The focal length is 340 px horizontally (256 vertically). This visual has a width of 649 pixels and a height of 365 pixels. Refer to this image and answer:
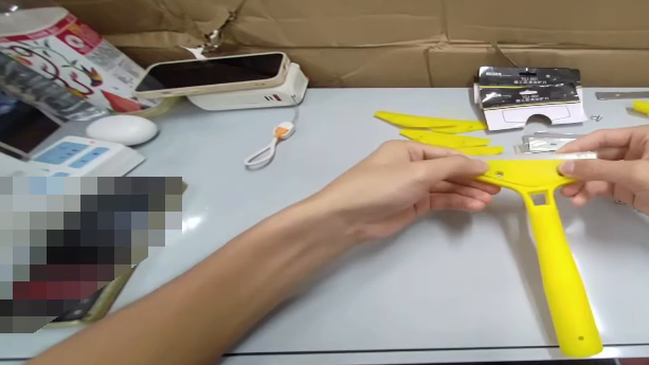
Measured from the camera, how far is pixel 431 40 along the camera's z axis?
15.32 inches

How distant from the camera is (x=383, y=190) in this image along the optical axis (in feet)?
0.732

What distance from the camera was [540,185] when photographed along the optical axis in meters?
0.213

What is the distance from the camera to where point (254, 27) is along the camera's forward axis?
468 millimetres

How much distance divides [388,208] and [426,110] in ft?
0.725

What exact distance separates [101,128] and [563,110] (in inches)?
18.98

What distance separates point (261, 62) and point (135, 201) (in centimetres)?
26.1

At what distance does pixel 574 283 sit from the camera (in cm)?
17.6

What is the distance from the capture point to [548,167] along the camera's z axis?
0.214m

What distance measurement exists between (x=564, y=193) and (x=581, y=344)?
0.136m

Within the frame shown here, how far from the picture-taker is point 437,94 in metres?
0.406

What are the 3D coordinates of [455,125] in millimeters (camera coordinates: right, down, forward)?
(132, -85, 360)

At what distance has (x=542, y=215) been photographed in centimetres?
20.5

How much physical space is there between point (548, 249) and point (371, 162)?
0.148 m

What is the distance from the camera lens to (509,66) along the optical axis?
36.6 centimetres

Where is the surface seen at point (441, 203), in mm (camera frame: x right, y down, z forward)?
(84, 21, 260)

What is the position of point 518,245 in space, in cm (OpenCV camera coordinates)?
(14.6, 6.9, 24.2)
